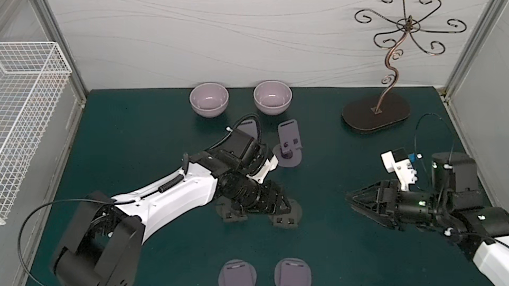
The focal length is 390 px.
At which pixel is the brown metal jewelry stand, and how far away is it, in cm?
(375, 113), 117.2 cm
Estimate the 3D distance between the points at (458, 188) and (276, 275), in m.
0.443
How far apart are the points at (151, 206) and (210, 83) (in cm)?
70.3
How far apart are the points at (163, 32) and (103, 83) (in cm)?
29.4
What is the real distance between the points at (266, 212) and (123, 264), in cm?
36.8
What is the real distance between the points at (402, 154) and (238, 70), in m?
0.627
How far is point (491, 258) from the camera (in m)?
0.524
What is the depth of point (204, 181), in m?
0.635
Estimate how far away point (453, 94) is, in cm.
125.7
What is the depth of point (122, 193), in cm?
52.5
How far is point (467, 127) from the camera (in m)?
1.214
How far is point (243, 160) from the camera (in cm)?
73.3
